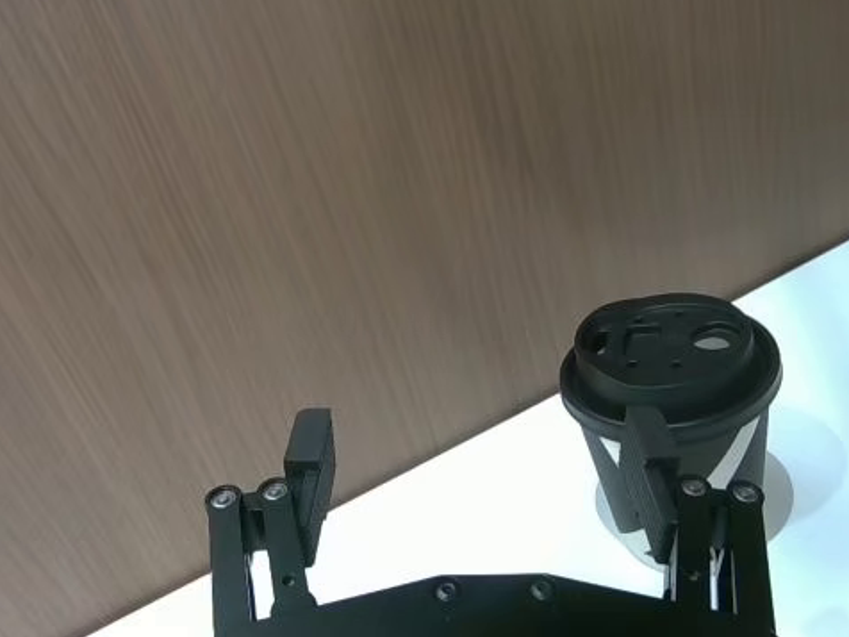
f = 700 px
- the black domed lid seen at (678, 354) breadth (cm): 8.5
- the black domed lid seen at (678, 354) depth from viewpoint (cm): 28.0
